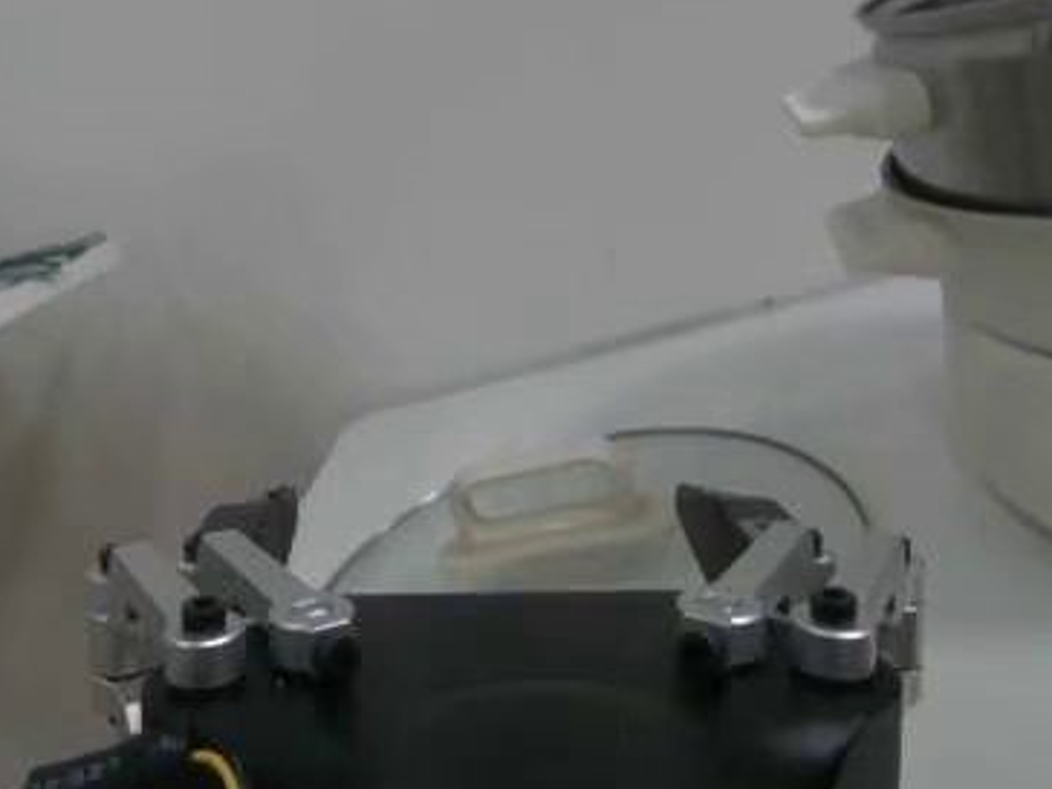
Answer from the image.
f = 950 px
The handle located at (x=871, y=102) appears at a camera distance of 360 millimetres.
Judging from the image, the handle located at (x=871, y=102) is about 57 millimetres long.
